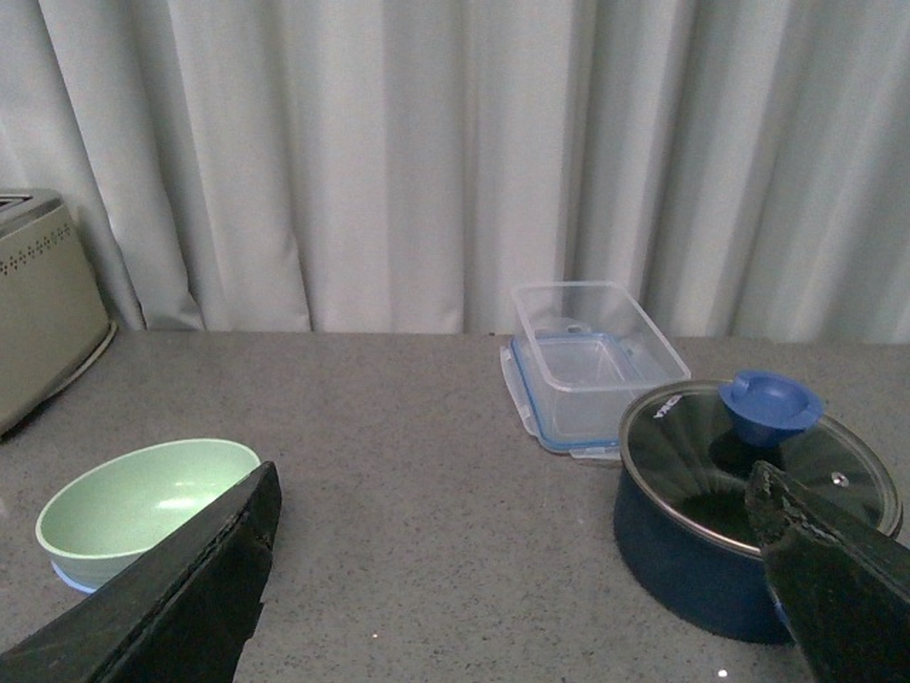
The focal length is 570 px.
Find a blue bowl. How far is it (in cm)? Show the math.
Location: (68, 576)
Edges: (49, 561), (212, 439)
Size in the image = sqrt((212 - 49)^2 + (561 - 439)^2) = 204 px
True size ≈ 12.8 cm
Distance = focal length * true size / size in the image = 570 * 12.8 / 204 = 35.8 cm
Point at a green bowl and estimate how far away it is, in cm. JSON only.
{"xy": [137, 498], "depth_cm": 41.6}
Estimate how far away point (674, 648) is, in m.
0.353
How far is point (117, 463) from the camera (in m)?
0.405
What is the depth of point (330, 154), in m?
0.595
